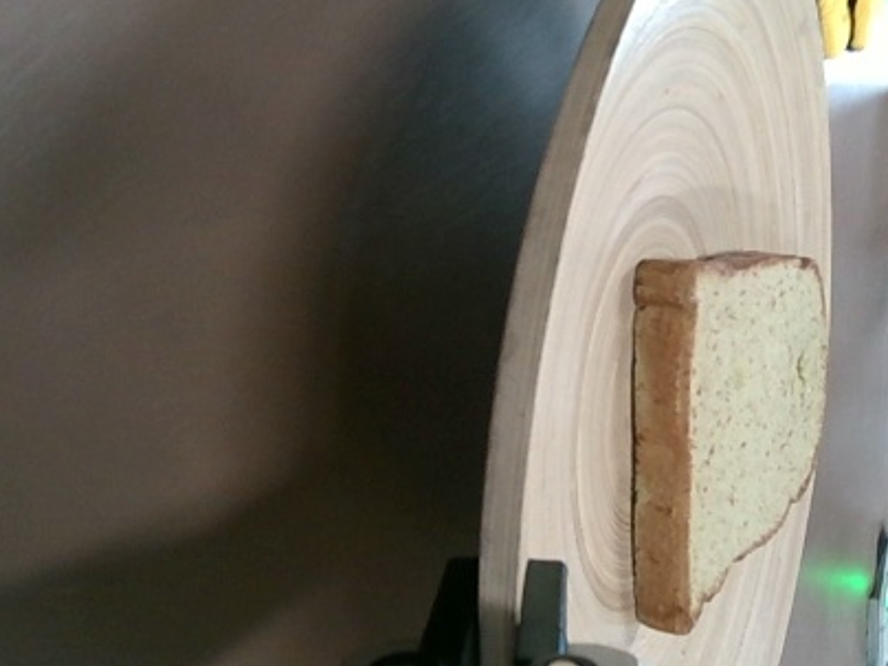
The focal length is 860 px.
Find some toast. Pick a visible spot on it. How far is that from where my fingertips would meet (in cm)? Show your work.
Where the fingertips would meet: pixel (502, 643), depth ≈ 16.4 cm
Toast: pixel (726, 423), depth ≈ 27.0 cm
Forward = object depth - fingertip depth = 27.0 - 16.4 = 10.6 cm
Right of the fingertips ≈ 6.4 cm
Down from the fingertips ≈ -3.0 cm
Distance = sqrt(forward^2 + right^2 + down^2) = sqrt(10.6^2 + 6.4^2 + (-3.0)^2) = 12.7 cm
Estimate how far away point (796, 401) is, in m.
0.337
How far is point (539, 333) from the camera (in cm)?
14.3
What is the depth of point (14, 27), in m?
0.132
